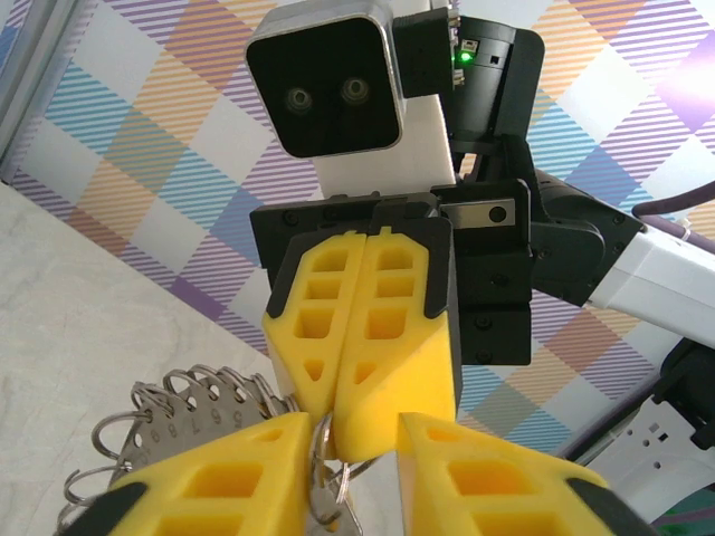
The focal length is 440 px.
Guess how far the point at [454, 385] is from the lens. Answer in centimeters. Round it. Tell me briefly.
Relative to the camera, the point at [454, 385] sits at a depth of 11cm.
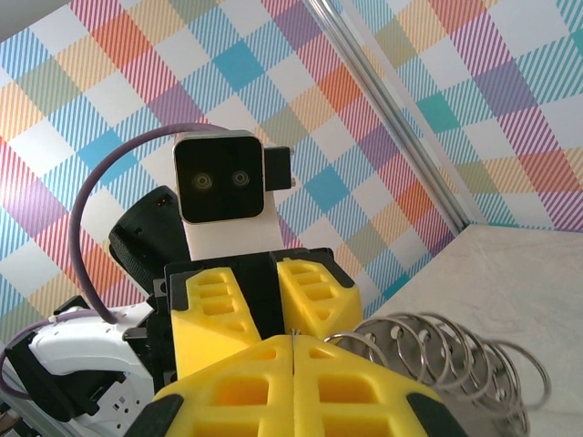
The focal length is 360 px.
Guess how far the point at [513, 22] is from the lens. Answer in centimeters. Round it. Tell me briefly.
Relative to the camera, the point at [513, 22] sits at a depth of 53cm.
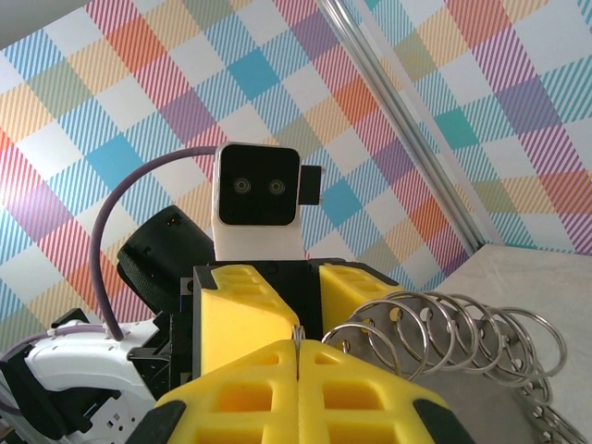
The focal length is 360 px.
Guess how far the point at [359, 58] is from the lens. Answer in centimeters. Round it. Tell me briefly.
Relative to the camera, the point at [359, 58] sits at a depth of 85cm.
